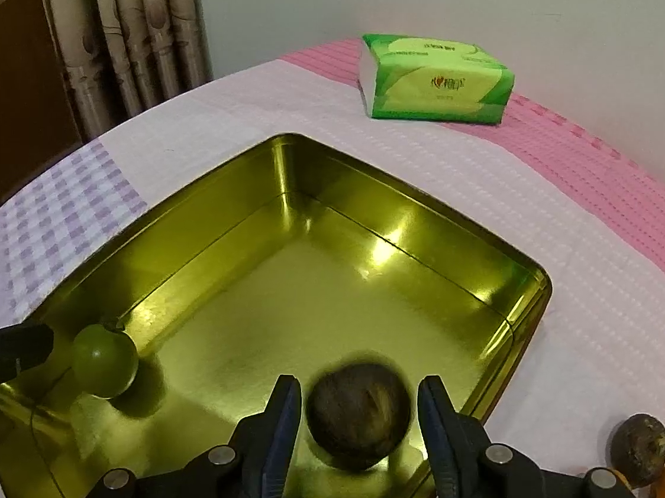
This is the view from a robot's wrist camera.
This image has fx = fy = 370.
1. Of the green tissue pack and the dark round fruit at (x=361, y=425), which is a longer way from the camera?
That would be the green tissue pack.
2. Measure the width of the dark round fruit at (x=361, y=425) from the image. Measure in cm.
That'd be about 3.3 cm.
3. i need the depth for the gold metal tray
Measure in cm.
About 18.4 cm.
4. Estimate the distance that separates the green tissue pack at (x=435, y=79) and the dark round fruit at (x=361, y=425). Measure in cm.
Around 28.9 cm, point to point.
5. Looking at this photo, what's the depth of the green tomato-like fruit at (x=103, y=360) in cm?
Close to 13.6 cm.
